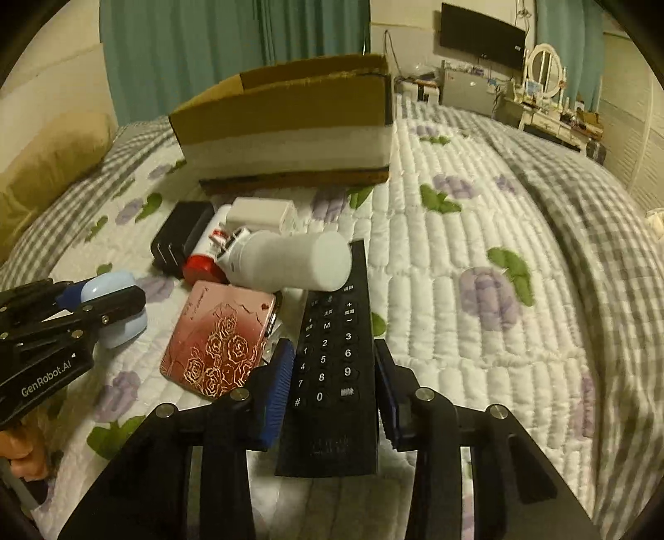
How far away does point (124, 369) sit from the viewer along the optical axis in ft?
0.41

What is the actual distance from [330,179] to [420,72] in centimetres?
182.2

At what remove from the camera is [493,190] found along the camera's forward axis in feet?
0.69

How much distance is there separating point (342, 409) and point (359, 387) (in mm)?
11

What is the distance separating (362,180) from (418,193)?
0.06 meters

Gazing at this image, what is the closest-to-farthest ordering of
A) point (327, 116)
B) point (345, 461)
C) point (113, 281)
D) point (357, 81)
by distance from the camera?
point (345, 461), point (113, 281), point (357, 81), point (327, 116)

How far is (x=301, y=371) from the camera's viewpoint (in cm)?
10.8

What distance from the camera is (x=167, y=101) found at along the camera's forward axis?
90.9 centimetres

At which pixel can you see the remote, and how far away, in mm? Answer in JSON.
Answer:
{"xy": [332, 357], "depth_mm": 108}

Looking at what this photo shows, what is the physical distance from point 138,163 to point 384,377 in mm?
470

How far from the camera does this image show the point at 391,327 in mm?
150

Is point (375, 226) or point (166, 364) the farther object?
point (375, 226)

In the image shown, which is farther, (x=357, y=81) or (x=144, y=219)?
(x=144, y=219)

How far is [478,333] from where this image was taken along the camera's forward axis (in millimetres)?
133

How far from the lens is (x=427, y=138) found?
29.9 centimetres

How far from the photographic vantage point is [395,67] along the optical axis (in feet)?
4.96

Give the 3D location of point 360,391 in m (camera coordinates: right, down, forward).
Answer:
(0.011, 0.041, 0.088)

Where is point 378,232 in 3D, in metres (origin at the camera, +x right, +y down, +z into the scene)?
(0.038, -0.037, 0.201)
